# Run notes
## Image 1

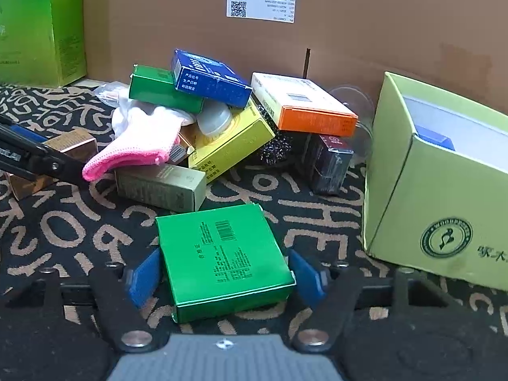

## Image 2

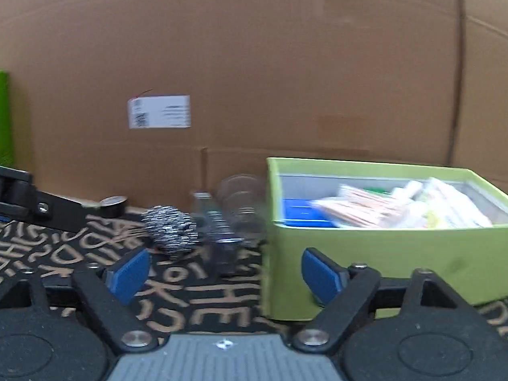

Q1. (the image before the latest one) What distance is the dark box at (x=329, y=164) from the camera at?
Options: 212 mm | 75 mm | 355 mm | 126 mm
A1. 212 mm

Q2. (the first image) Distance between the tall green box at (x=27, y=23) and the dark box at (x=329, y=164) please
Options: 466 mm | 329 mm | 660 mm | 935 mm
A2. 466 mm

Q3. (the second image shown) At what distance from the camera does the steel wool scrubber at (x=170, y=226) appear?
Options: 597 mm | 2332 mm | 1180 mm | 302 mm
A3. 302 mm

